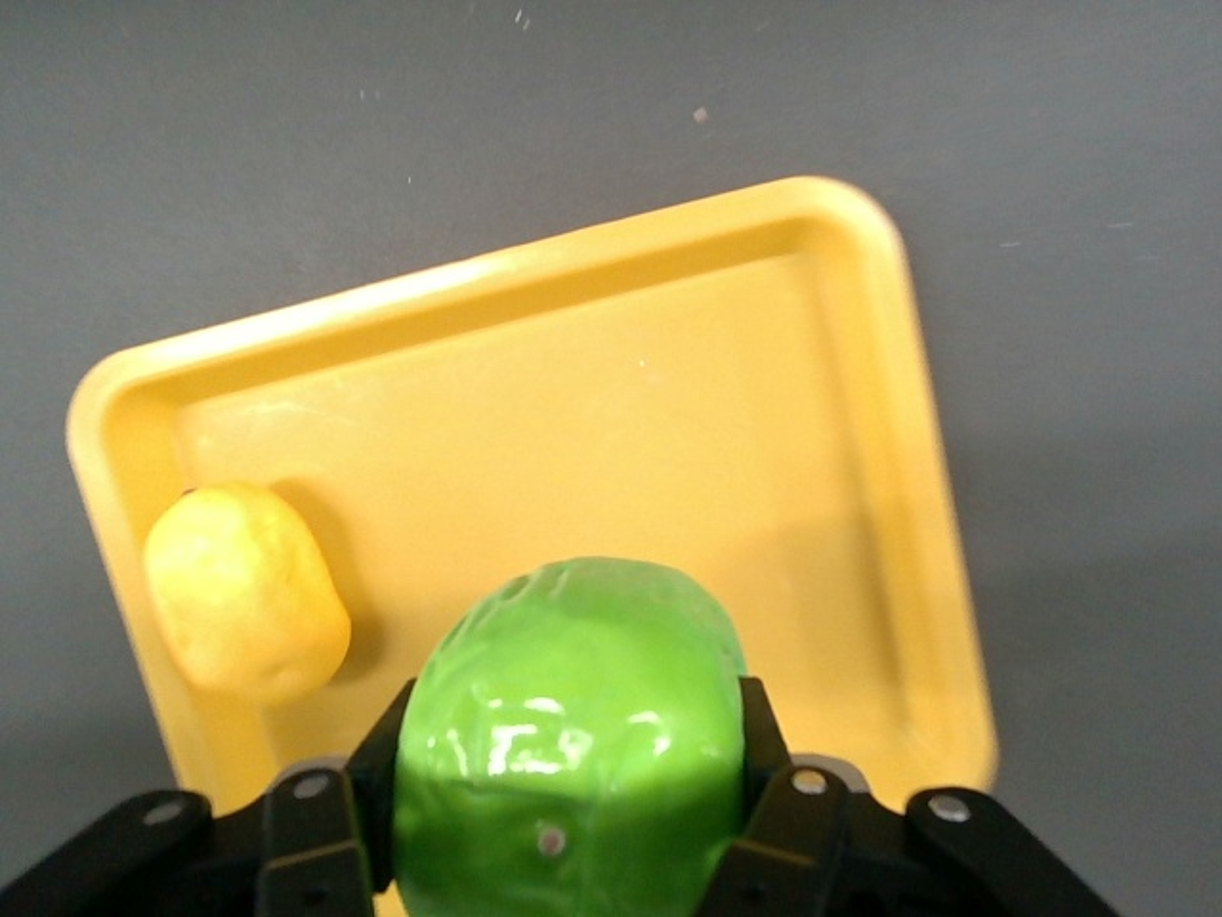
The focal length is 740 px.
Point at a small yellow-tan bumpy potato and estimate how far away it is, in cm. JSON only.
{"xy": [252, 616], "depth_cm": 27.2}
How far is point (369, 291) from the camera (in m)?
0.284
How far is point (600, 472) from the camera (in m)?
0.314
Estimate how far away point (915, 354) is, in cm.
27.5
